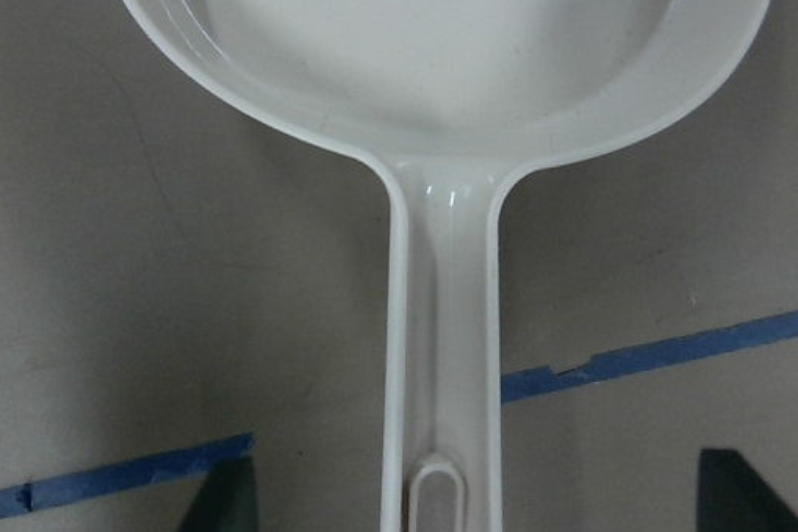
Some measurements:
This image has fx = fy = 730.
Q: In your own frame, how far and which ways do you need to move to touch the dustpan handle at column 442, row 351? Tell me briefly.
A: Approximately 0.5 centimetres to the left, 1.6 centimetres up and 3.8 centimetres forward.
